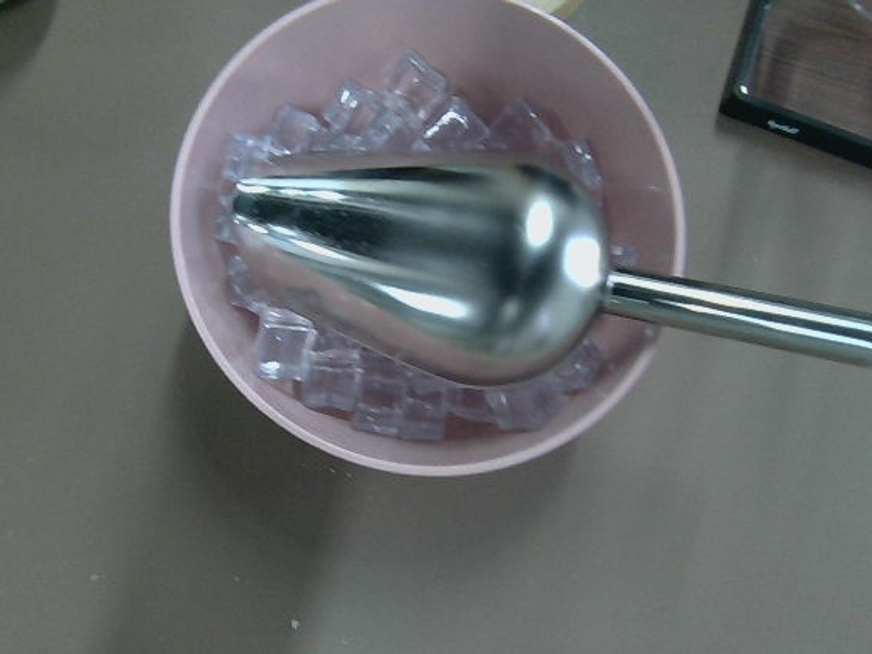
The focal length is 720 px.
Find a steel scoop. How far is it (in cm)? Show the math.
Position in the image: (467, 271)
Endpoints: (560, 174), (560, 359)
Apparent span = 359 - 174 = 185 px
Actual span: about 6.8 cm
Distance = focal length * actual span / apparent span = 720 * 6.8 / 185 = 26.5 cm
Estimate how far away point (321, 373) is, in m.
0.307
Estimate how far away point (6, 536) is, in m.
0.343
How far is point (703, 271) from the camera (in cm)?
37.7
